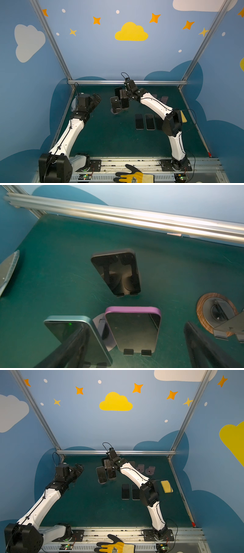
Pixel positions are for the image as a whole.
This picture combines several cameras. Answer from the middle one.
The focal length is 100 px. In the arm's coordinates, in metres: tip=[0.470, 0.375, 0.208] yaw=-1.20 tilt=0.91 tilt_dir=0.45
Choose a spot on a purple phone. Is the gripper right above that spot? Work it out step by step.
Purple phone: pixel (132, 330)
Where the gripper would land: (137, 325)
Error right in the picture ~ -0.008 m
Error up in the picture ~ -0.007 m
Picture right, in the arm's axes = (cos(yaw), sin(yaw)) = (cos(-1.20), sin(-1.20)) = (0.362, -0.932)
Picture up, in the arm's axes = (-sin(yaw), cos(yaw)) = (0.932, 0.362)
Move = error right * picture right + error up * picture up = -0.008 * (0.362, -0.932) + (-0.007) * (0.932, 0.362) = (-0.009, 0.005) m
New position = tip + move = (0.470, 0.375) + (-0.009, 0.005) = (0.461, 0.380) m
Length of the move = sqrt((-0.009)**2 + 0.005**2) = 0.010 m
Lined up (within 0.02 m)? 0.010 < 0.02, so yes
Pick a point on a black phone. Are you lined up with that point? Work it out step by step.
Black phone: pixel (119, 273)
Where the gripper would land: (137, 325)
Error right in the picture ~ -0.034 m
Error up in the picture ~ 0.081 m
Picture right, in the arm's axes = (cos(yaw), sin(yaw)) = (cos(-1.20), sin(-1.20)) = (0.362, -0.932)
Picture up, in the arm's axes = (-sin(yaw), cos(yaw)) = (0.932, 0.362)
Move = error right * picture right + error up * picture up = -0.034 * (0.362, -0.932) + 0.081 * (0.932, 0.362) = (0.063, 0.061) m
New position = tip + move = (0.470, 0.375) + (0.063, 0.061) = (0.533, 0.436) m
Length of the move = sqrt(0.063**2 + 0.061**2) = 0.088 m
Lined up (within 0.02 m)? 0.088 >= 0.02, so no
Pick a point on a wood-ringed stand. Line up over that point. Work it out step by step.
Wood-ringed stand: pixel (200, 310)
Where the gripper would land: (137, 325)
Error right in the picture ~ 0.147 m
Error up in the picture ~ 0.025 m
Picture right, in the arm's axes = (cos(yaw), sin(yaw)) = (cos(-1.20), sin(-1.20)) = (0.362, -0.932)
Picture up, in the arm's axes = (-sin(yaw), cos(yaw)) = (0.932, 0.362)
Move = error right * picture right + error up * picture up = 0.147 * (0.362, -0.932) + 0.025 * (0.932, 0.362) = (0.077, -0.128) m
New position = tip + move = (0.470, 0.375) + (0.077, -0.128) = (0.547, 0.247) m
Length of the move = sqrt(0.077**2 + (-0.128)**2) = 0.149 m
Lined up already (within 0.02 m)? 0.149 >= 0.02, so no
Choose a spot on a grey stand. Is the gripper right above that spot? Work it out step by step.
Grey stand: pixel (98, 321)
Where the gripper would land: (137, 325)
Error right in the picture ~ -0.115 m
Error up in the picture ~ 0.005 m
Picture right, in the arm's axes = (cos(yaw), sin(yaw)) = (cos(-1.20), sin(-1.20)) = (0.362, -0.932)
Picture up, in the arm's axes = (-sin(yaw), cos(yaw)) = (0.932, 0.362)
Move = error right * picture right + error up * picture up = -0.115 * (0.362, -0.932) + 0.005 * (0.932, 0.362) = (-0.037, 0.109) m
New position = tip + move = (0.470, 0.375) + (-0.037, 0.109) = (0.433, 0.484) m
Length of the move = sqrt((-0.037)**2 + 0.109**2) = 0.115 m
Lined up (within 0.02 m)? 0.115 >= 0.02, so no
